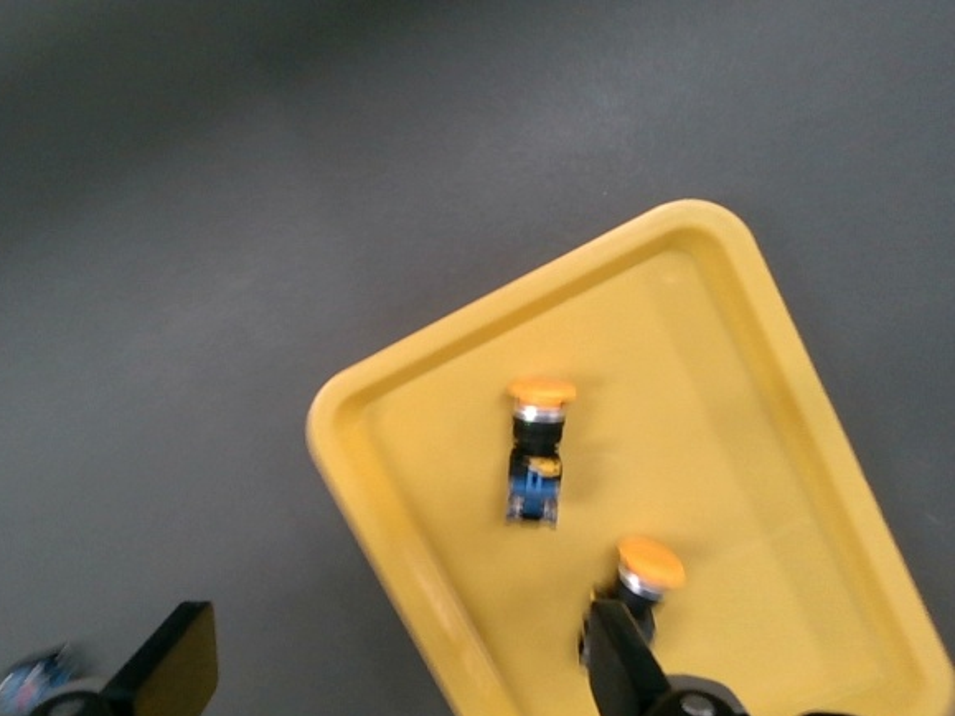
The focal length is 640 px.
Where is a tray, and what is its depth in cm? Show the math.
Position in the image: (823, 495)
Endpoints: (425, 660), (850, 448)
Span in the image = √((850 − 425)² + (660 − 448)²) = 475 px
Real span ≈ 26.6 cm
Distance from the camera = focal length × real span ÷ span in the image = 640 × 26.6 ÷ 475 = 35.8 cm
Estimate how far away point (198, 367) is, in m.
0.408
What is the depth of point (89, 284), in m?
0.410
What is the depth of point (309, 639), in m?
0.430
